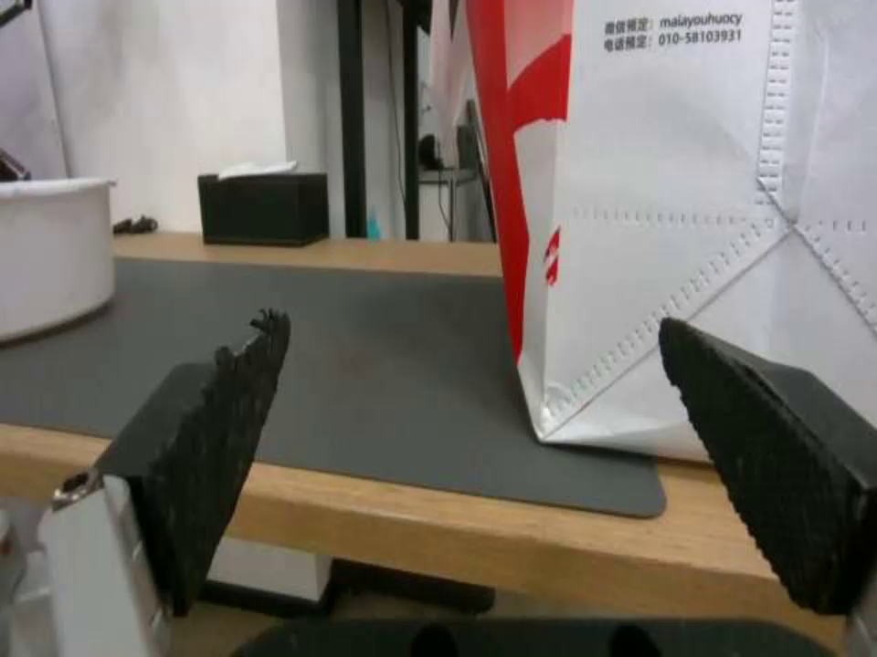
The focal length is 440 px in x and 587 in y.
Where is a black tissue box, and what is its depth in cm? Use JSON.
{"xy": [281, 208], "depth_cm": 77.9}
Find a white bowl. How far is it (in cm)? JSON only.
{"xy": [56, 231], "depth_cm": 38.1}
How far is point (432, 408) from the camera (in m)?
0.313
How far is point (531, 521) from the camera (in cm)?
22.9
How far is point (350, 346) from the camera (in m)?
0.395
